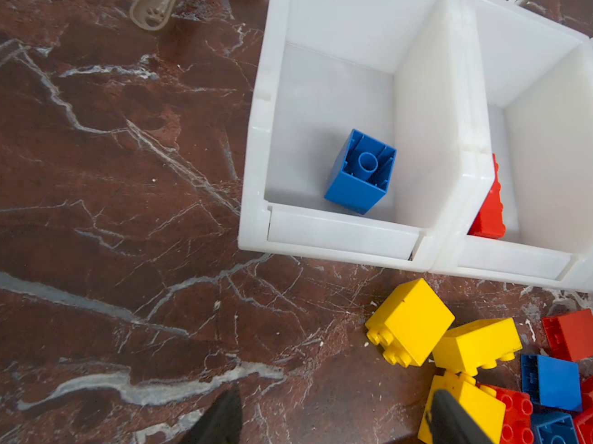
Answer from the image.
If you packed items into a bag while scanning the picture left to right, would the red lego at <571, 330> go in after the yellow lego at <408, 324>?
(1) yes (2) no
(1) yes
If the camera had to dodge the red lego at <571, 330>, which way should it dodge, right or left?
(1) left (2) right
(1) left
Tearing strips off a print of this image starting at its top, which of the blue lego at <359, 176> or the red lego at <571, 330> is torn away first?
(1) the red lego (2) the blue lego
(2) the blue lego
Which half of the frame is the worse place to drop a tool that must not touch the yellow lego at <408, 324>, left or right?
(1) left (2) right
(2) right
